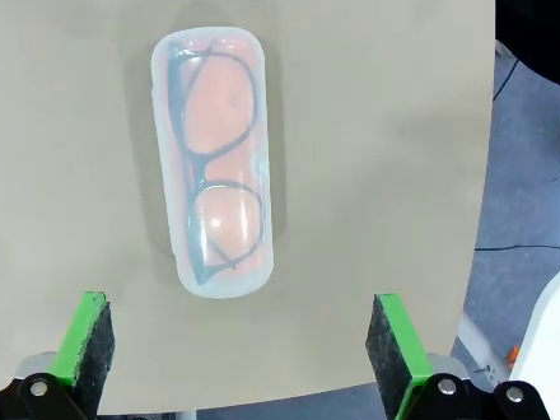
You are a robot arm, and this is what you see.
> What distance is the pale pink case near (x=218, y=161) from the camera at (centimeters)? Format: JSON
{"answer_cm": 27.2}
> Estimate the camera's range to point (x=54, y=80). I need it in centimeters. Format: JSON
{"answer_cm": 23.8}
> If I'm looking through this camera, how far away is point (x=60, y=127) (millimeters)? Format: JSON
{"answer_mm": 250}
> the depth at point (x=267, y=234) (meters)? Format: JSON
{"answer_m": 0.300}
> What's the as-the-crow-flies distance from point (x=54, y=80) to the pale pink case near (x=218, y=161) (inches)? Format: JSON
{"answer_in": 4.3}
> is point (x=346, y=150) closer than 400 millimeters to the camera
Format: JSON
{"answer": true}
